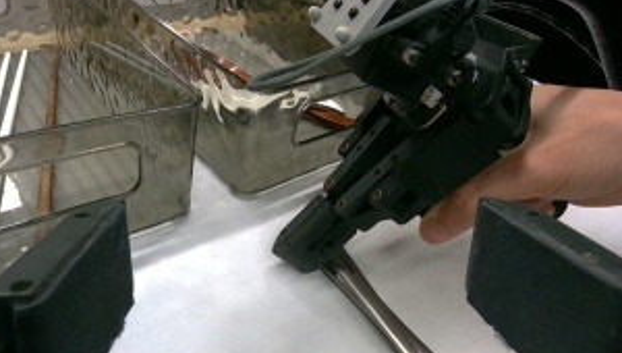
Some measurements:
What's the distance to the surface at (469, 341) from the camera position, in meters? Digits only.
0.235

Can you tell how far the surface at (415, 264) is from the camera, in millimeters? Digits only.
272

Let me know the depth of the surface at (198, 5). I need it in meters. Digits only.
0.476

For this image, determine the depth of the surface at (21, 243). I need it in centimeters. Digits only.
19.0

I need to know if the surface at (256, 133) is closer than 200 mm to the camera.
No.

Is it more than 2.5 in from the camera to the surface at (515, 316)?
Yes.

